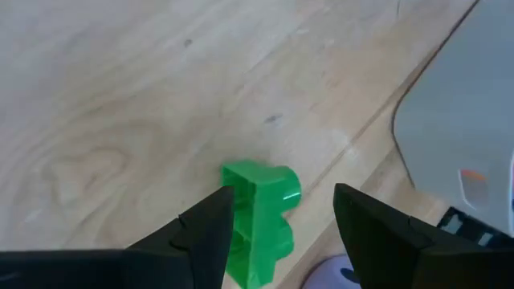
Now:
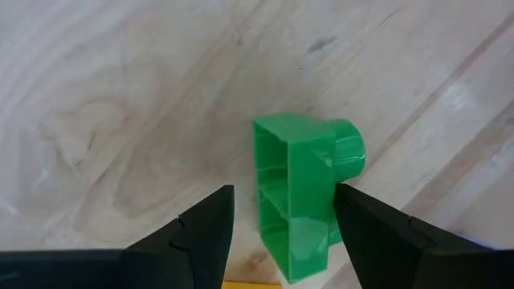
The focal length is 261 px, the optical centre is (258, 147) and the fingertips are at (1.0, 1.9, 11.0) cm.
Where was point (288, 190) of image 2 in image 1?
[253, 217]
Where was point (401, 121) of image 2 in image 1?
[321, 171]
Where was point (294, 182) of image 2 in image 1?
[258, 213]
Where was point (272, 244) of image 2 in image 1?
[233, 263]
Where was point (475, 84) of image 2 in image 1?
[362, 149]
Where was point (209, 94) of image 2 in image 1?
[194, 148]
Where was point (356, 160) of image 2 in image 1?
[297, 197]
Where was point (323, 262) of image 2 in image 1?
[270, 276]
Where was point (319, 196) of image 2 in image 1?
[272, 222]
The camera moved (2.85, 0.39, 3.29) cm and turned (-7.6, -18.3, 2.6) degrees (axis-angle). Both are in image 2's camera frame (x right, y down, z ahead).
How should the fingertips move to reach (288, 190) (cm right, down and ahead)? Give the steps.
Match in image 1: (253, 217)
Lens distortion: small
With the camera's turn undone = (253, 217) rotated by (7.6, 18.3, -2.6) degrees = (340, 181)
Disparity in x = 340 − 288 = 52 px
Pixels from centre = 340 − 258 = 82 px
Depth = (focal length × move right − pixels from centre × move ahead) / disparity = (261 × 2.85 − 82 × 3.29) / 52 = (743.85 − 269.78) / 52 = 474.07 / 52 = 9.1 cm
Right of the camera = (x − centre x) × depth / focal length = (288 − 258) × 9.1 / 261 = 1.0 cm
Down from the camera = (y − centre y) × depth / focal length = (190 − 147) × 9.1 / 261 = 1.5 cm
From the fingertips = (right, down, depth) − fingertips = (1.0, 1.5, 9.1) − (1.0, 1.9, 11.0) = (0.0, -0.4, -1.9) cm
Between the fingers? yes
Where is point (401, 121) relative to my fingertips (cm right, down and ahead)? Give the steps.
Match in image 1: (321, 171)
Lens distortion: small, but the parallax is too slight for a reliable depth
Depth ≈ 13.0 cm
Right of the camera = (x − centre x) × depth / focal length = (401 − 258) × 13.0 / 261 = 7.1 cm
Down from the camera = (y − centre y) × depth / focal length = (121 − 147) × 13.0 / 261 = -1.3 cm
From the fingertips = (right, down, depth) − fingertips = (7.1, -1.3, 13.0) − (1.0, 1.9, 11.0) = (6.1, -3.2, 2.0) cm
Between the fingers? no
